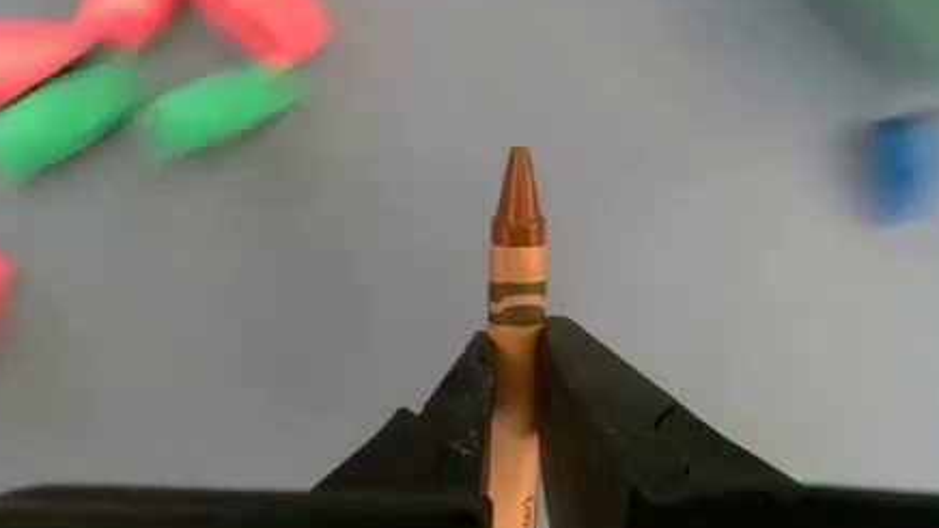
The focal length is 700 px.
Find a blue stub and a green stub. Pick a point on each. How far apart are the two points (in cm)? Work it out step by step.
Blue stub: at (903, 136), depth ≈ 15.1 cm
Green stub: at (72, 113), depth ≈ 10.8 cm
Gap in the image plane ≈ 16.0 cm
Depth gap = 15.1 − 10.8 = 4.3 cm
Distance = √(gap in the image plane² + depth gap²) = √(16.0² + 4.3²) = 16.6 cm
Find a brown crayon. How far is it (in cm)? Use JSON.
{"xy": [522, 225], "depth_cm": 9.9}
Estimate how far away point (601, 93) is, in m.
0.141
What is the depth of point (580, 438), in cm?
6.9
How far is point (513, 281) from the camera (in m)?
0.097
